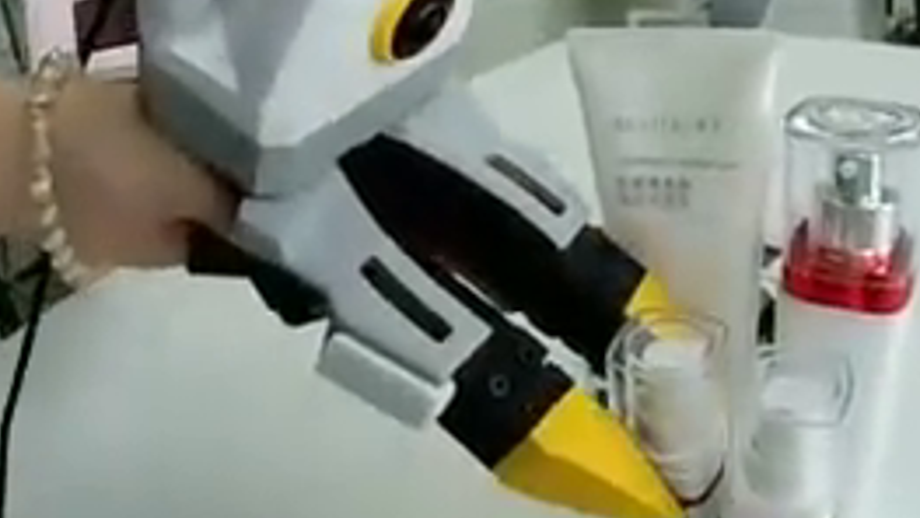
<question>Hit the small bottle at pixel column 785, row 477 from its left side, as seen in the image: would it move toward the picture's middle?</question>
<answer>no</answer>
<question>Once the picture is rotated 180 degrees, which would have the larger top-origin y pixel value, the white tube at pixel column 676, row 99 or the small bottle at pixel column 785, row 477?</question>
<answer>the white tube</answer>
